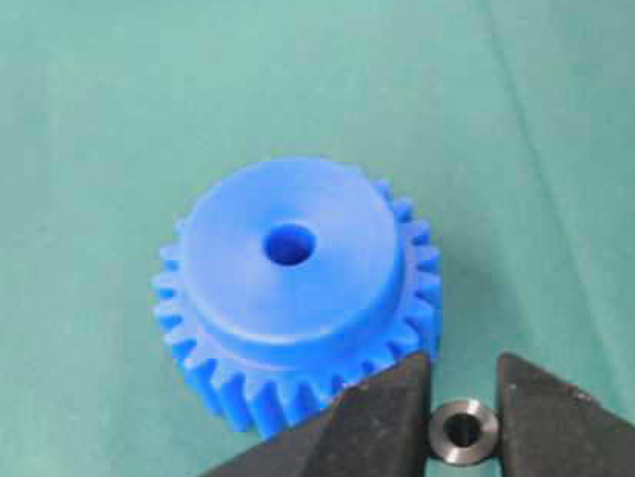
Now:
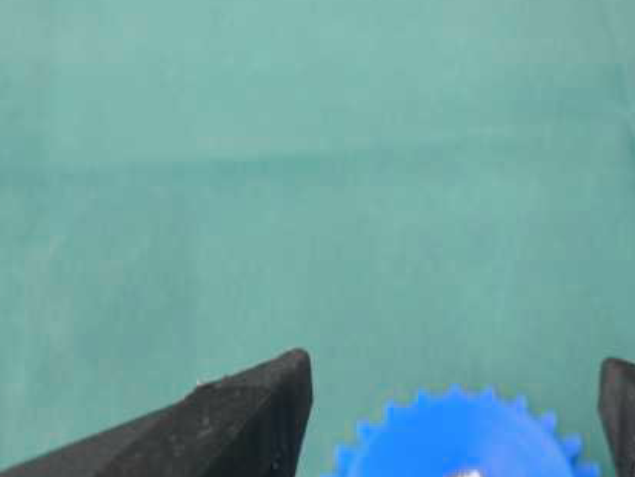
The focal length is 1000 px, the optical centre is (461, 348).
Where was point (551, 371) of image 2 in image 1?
[396, 159]
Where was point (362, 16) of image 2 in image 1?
out of view
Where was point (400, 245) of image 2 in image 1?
[251, 54]
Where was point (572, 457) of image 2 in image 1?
[402, 216]
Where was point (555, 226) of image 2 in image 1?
[402, 30]
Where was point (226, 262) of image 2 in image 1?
[80, 78]
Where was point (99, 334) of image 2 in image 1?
out of view
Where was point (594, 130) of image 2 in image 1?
out of view
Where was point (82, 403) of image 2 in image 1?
out of view
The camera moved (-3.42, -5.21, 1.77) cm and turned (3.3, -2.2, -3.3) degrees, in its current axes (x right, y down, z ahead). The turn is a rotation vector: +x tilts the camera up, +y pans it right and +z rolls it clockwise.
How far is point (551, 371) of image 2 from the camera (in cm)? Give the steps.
Match in image 1: (396, 159)
Lens distortion: small
Without the rotation = (396, 159) rotated by (-3.3, 2.2, 3.3) degrees = (444, 216)
Shift in y = 216 − 371 = -155 px
Pixels from centre = 216 − 348 = -132 px
Depth = (focal length × move down − pixels from centre × move ahead) / shift = (1000 × (-5.21) − (-132) × 1.77) / (-155) = (-5210 − (-233.64)) / (-155) = -4976.36 / (-155) = 32.1 cm
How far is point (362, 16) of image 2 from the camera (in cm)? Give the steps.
Match in image 1: out of view, so can't triangulate
Depth ≈ 40.3 cm
